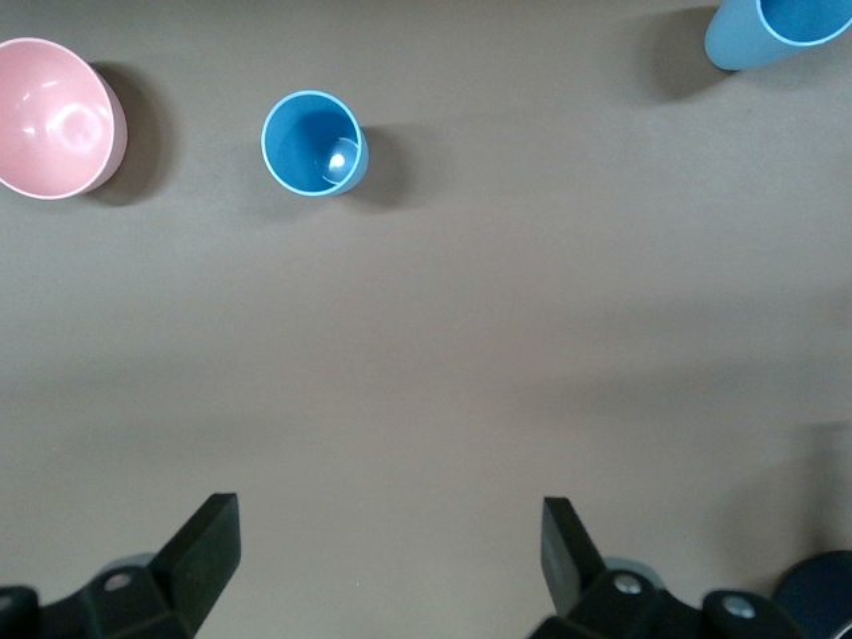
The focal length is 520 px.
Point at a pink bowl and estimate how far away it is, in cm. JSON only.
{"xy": [63, 127], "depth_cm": 49.4}
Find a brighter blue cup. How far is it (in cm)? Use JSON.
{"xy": [312, 139], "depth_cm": 46.9}
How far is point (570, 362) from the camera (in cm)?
53.1
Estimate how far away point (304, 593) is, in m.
0.60
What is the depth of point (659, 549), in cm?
57.0
